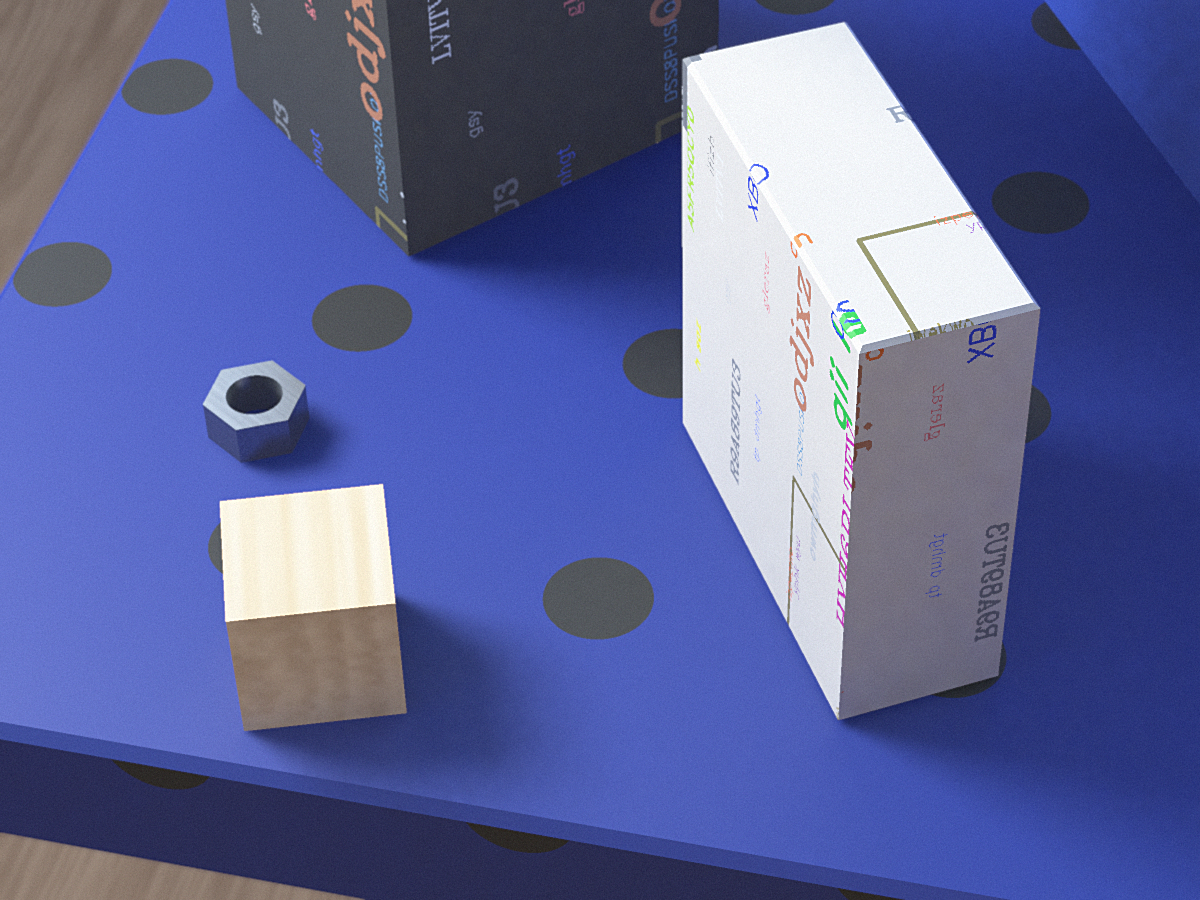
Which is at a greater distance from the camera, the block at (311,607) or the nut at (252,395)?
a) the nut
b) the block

a)

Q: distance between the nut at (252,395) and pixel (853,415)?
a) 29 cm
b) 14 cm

b)

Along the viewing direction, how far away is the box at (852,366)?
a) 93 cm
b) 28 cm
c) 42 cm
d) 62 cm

c)

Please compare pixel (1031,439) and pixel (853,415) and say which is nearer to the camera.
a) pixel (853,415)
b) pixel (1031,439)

a)

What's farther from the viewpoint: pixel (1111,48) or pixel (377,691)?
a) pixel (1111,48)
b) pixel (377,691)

a)

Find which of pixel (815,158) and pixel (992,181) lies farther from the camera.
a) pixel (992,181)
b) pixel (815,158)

a)

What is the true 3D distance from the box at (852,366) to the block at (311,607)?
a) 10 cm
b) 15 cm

a)

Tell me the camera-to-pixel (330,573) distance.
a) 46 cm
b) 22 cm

a)

